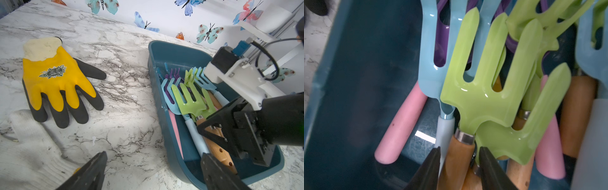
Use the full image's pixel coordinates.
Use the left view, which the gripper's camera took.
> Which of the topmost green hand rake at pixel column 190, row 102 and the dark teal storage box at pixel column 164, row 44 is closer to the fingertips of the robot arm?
topmost green hand rake
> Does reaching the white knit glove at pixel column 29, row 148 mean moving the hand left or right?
left
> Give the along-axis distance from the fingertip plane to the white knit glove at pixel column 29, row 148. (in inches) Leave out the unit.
1.7
